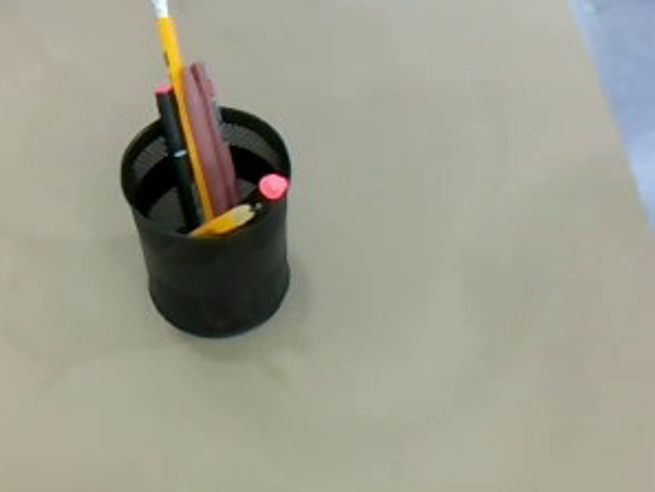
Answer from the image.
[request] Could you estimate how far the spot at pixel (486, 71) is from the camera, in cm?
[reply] 57 cm
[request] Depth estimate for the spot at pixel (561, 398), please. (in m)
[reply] 0.43 m
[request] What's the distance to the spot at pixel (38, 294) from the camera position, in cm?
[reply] 45 cm
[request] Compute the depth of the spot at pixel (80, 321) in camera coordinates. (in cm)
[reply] 44 cm
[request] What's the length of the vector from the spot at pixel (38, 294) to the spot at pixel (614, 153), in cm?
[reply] 39 cm
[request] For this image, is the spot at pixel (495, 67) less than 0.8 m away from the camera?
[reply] yes
